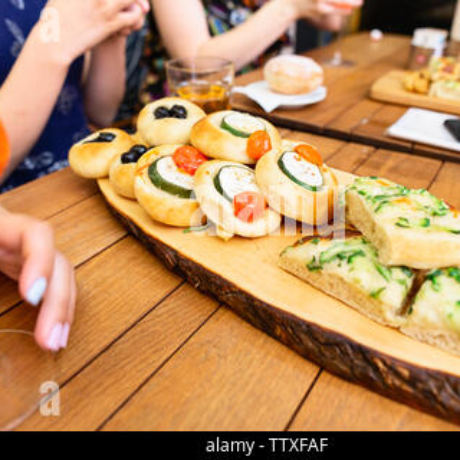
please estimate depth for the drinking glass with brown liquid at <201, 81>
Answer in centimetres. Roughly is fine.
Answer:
59 centimeters
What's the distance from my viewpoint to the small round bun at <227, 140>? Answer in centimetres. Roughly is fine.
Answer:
43 centimeters
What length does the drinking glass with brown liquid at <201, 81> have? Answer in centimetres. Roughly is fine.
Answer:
8 centimeters
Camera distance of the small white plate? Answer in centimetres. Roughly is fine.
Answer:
65 centimeters
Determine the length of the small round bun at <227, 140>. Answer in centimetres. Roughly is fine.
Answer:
7 centimeters
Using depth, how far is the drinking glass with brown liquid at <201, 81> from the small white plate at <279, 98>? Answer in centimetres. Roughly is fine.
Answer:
11 centimeters
